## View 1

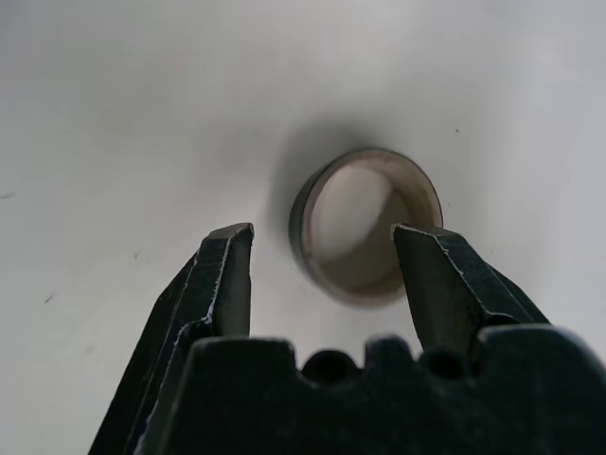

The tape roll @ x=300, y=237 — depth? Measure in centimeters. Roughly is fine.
12 centimeters
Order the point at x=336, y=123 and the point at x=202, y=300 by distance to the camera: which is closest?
The point at x=202, y=300
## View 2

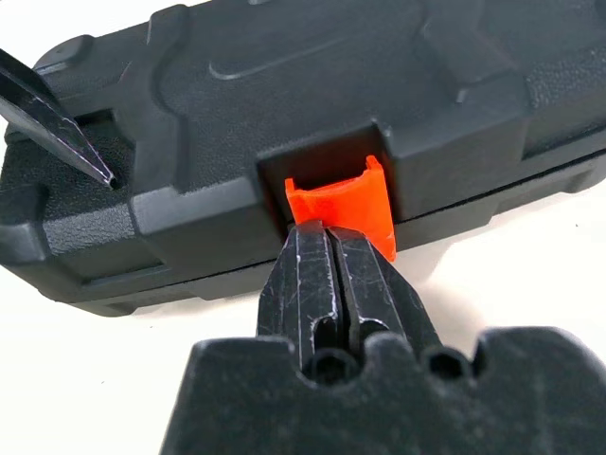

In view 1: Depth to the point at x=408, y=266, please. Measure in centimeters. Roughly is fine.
10 centimeters
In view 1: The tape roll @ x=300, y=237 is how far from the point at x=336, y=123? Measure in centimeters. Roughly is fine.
4 centimeters
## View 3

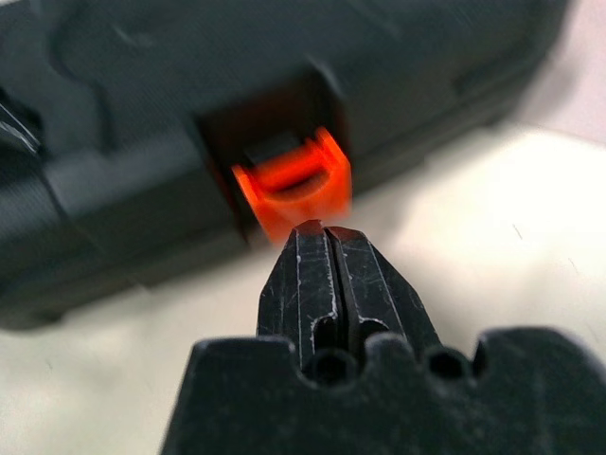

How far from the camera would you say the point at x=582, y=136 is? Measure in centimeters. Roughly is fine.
13 centimeters
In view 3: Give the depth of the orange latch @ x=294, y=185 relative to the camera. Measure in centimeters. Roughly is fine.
11 centimeters
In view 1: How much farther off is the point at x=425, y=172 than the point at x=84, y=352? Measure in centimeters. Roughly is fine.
3 centimeters
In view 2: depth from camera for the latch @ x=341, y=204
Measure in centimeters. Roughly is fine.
10 centimeters
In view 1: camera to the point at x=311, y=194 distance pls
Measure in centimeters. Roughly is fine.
12 centimeters
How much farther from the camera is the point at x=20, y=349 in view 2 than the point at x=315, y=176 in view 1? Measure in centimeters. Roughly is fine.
3 centimeters
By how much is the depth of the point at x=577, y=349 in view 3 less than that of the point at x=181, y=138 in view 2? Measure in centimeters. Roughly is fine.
6 centimeters
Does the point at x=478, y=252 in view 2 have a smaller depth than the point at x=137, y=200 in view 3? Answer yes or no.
No
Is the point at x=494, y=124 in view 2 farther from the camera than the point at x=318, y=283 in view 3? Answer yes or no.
Yes
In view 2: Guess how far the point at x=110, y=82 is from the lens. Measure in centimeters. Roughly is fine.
15 centimeters
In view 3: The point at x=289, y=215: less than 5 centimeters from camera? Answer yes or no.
No
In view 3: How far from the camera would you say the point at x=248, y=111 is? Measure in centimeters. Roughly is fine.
10 centimeters
